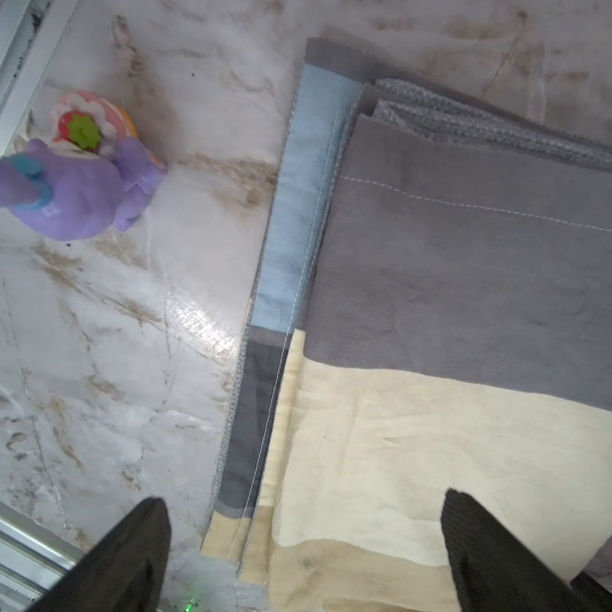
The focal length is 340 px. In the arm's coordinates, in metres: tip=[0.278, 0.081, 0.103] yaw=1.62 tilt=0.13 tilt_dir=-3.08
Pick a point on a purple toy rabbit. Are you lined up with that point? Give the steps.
Purple toy rabbit: pixel (72, 196)
Where the gripper would land: (307, 357)
Gap right in the picture ≈ -0.076 m
Gap up in the picture ≈ 0.077 m
Picture right, in the arm's axes = (cos(yaw), sin(yaw)) = (cos(1.62), sin(1.62)) = (-0.049, 0.999)
Picture up, in the arm's axes = (-sin(yaw), cos(yaw)) = (-0.999, -0.049)
Move = gap right × picture right + gap up × picture up = -0.076 × (-0.049, 0.999) + 0.077 × (-0.999, -0.049) = (-0.073, -0.080) m
Target = tip + move = (0.278, 0.081) + (-0.073, -0.080) = (0.205, 0.001) m
Distance to move = √((-0.073)² + (-0.080)²) = 0.108 m
Lined up (within 0.02 m)? 0.108 ≥ 0.02, so no
